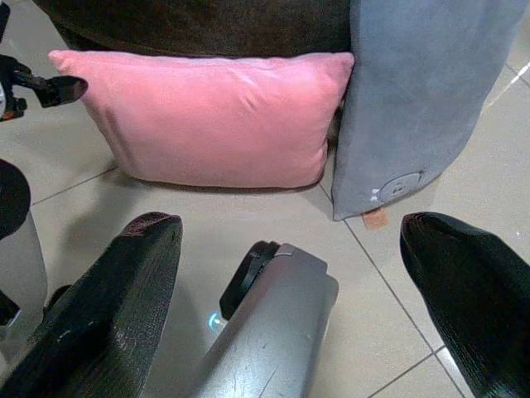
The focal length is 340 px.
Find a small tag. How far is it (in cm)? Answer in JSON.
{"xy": [376, 219], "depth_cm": 62.1}
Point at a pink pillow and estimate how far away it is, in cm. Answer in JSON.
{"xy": [214, 122], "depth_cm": 45.6}
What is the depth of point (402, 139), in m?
0.466
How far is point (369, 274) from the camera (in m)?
0.578
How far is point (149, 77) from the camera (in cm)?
43.3
